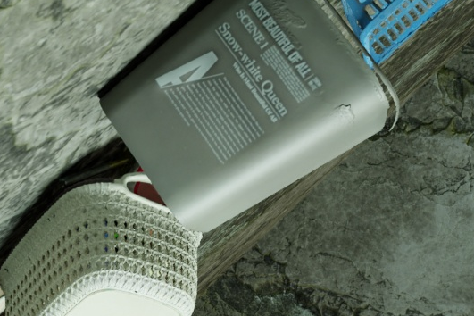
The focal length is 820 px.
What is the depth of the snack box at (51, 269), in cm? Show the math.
Edges: (8, 309), (109, 222)
Real size across the view ≈ 17.3 cm
Apparent size = √((109 − 8)² + (309 − 222)²) = 133 px
Distance from the camera = focal length × real size / apparent size = 820 × 17.3 / 133 = 106.7 cm
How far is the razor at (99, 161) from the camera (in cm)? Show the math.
Edges: (62, 187), (124, 144)
Real size across the view ≈ 8.4 cm
Apparent size = √((124 − 62)² + (187 − 144)²) = 75 px
Distance from the camera = focal length × real size / apparent size = 820 × 8.4 / 75 = 91.8 cm
